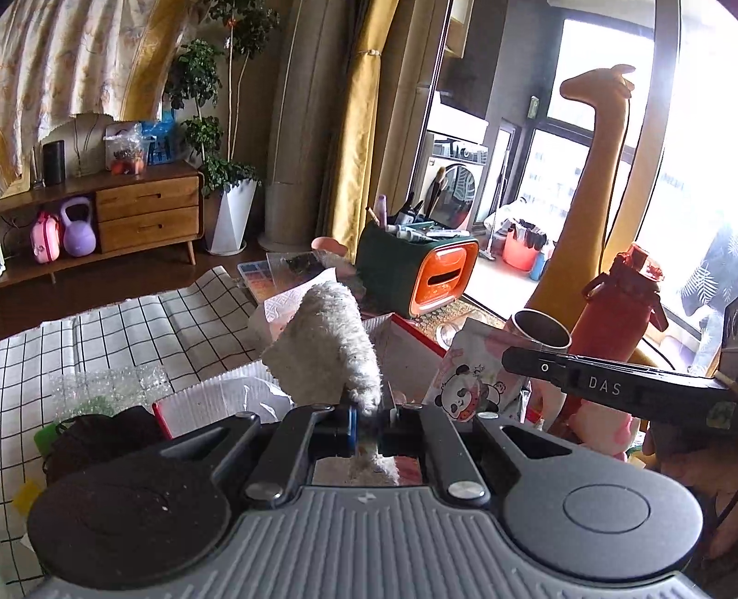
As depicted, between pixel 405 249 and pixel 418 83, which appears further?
pixel 418 83

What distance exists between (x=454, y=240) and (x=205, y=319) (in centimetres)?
42.8

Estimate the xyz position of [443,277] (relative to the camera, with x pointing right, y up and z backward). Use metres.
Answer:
(0.134, 0.051, -0.591)

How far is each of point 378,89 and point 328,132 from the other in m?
0.337

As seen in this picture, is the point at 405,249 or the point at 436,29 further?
the point at 436,29

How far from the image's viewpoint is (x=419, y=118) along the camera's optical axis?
1.518 metres

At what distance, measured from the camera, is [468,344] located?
261mm

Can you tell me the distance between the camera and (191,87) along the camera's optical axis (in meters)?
1.204

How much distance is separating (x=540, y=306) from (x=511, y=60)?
6.755 ft

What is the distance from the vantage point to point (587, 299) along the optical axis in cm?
39.7

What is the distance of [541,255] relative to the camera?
2.393 m

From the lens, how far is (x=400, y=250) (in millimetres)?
545

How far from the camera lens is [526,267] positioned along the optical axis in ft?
8.211

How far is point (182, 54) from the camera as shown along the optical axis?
3.491 ft

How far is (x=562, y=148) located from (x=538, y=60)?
2.615ft

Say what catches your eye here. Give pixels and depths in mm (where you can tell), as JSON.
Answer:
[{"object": "red-edged white box", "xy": [406, 341], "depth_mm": 399}, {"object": "checked cloth", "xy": [92, 337], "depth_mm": 407}, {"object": "panda-print packet", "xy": [475, 373], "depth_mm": 249}, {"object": "black pouch", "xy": [102, 438], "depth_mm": 237}, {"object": "fluffy white soft toy", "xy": [323, 341]}]

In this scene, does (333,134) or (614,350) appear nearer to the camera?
(614,350)

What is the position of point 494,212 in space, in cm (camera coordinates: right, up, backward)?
(109.9, 80.9, -274.2)
